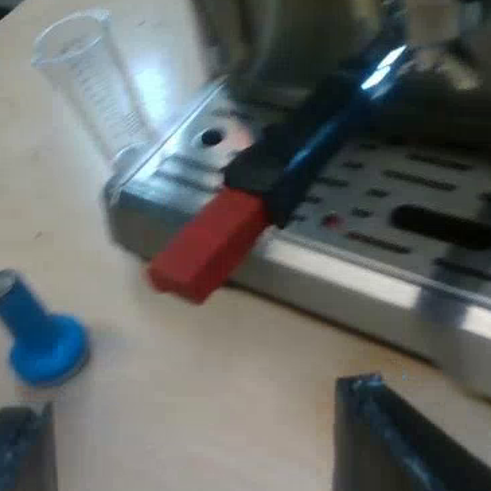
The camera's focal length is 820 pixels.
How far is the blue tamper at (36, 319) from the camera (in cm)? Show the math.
Actual size ≈ 7.2 cm
Endpoints: (19, 274), (62, 382)
Size in pixels = √((62 - 19)² + (382 - 274)²) = 116 px
Distance from the camera = focal length × actual size / size in pixels = 820 × 7.2 / 116 = 50.9 cm
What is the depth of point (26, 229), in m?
0.61
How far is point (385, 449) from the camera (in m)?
0.10
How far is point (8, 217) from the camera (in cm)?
63.1
